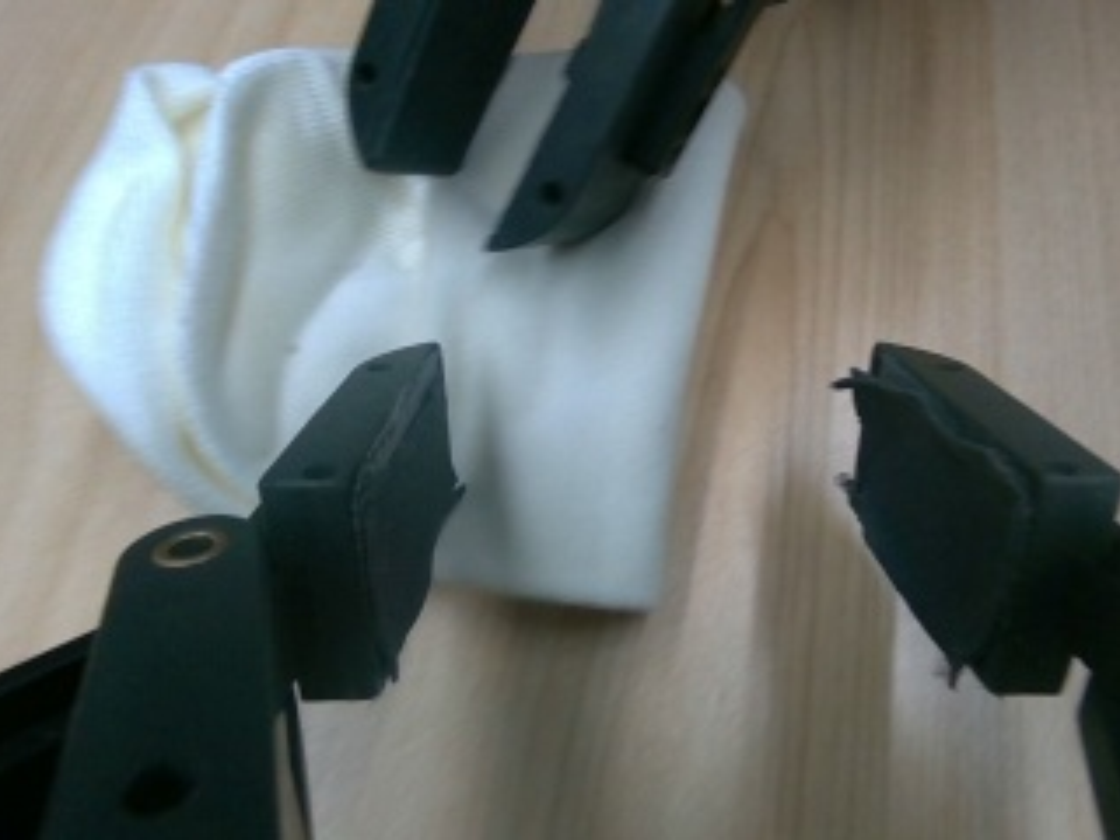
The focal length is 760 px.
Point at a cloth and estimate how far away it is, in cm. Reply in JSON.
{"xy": [253, 264], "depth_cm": 9.5}
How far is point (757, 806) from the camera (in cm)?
9.6
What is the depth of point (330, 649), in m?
0.066
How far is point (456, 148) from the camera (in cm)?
10.5
